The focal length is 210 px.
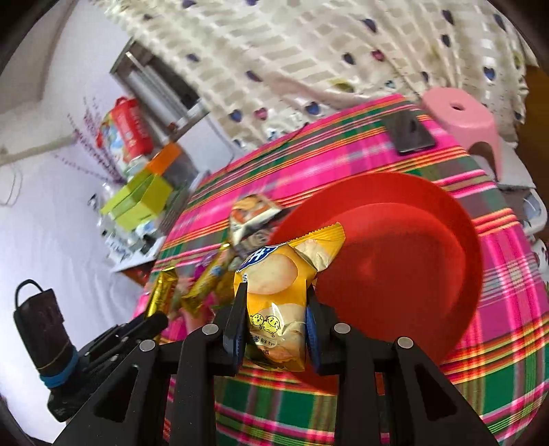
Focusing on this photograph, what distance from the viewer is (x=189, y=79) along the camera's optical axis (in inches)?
20.15

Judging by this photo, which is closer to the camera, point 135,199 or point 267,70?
point 267,70

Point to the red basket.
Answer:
(429,219)

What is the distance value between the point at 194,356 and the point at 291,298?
52 millimetres

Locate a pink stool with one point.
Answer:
(464, 120)

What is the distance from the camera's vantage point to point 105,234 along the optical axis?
0.731 metres

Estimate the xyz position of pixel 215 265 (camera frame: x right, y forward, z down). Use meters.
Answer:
(-0.087, 0.303, 0.048)

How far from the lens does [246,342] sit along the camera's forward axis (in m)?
0.089

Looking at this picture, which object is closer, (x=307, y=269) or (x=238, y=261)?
(x=307, y=269)

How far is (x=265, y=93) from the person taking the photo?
23.75 inches

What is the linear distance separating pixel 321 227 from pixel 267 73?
51.3 cm

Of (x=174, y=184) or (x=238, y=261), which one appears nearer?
(x=238, y=261)

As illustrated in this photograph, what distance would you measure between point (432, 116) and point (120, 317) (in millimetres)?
1725

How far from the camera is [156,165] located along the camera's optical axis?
725 mm

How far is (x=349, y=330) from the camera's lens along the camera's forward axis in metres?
0.075

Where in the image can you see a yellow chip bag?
[278, 295]

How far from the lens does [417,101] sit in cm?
46.8

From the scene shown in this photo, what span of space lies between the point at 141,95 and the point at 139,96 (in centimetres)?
1.5

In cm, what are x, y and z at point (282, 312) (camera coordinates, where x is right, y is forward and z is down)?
(0.4, 9.2, 3.6)

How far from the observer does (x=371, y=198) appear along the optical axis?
237 mm
